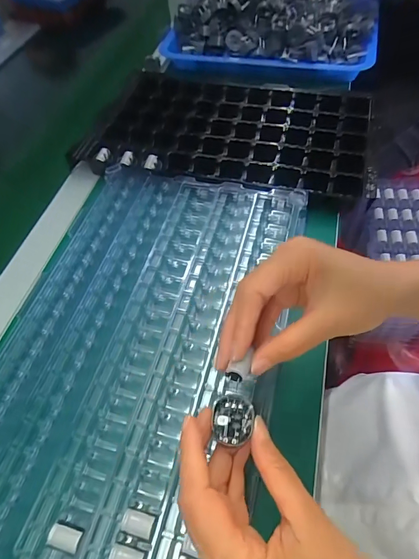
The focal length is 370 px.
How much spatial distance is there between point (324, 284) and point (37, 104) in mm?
1351

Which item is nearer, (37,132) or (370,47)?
(370,47)

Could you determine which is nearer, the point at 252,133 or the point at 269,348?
the point at 269,348

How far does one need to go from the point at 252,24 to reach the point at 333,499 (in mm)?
640

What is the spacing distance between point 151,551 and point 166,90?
539 millimetres

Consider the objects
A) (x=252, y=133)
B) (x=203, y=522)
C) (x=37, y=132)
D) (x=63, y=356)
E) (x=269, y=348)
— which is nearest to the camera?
(x=203, y=522)

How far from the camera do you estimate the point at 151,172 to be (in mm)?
426

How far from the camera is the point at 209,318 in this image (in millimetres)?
327

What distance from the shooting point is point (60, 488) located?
0.259m

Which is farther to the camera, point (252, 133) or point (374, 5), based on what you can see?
point (374, 5)

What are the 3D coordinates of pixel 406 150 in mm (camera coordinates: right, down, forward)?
(404, -265, 755)

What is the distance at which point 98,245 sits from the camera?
0.383 meters

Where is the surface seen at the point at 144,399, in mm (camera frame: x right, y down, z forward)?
(-51, 94, 289)

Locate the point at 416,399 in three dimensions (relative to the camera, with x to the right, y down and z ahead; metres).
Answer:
(0.227, 0.132, 0.404)

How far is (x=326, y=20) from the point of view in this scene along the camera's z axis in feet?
1.821

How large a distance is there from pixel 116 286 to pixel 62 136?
1.249 metres

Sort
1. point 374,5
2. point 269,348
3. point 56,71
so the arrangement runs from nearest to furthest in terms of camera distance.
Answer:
point 269,348 → point 374,5 → point 56,71

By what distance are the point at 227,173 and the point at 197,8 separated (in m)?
0.349

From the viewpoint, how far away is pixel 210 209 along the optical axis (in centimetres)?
40.2

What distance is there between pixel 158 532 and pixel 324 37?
2.116ft

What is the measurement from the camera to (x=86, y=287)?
354 mm

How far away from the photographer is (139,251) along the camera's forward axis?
375 mm

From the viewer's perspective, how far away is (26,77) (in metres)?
1.139
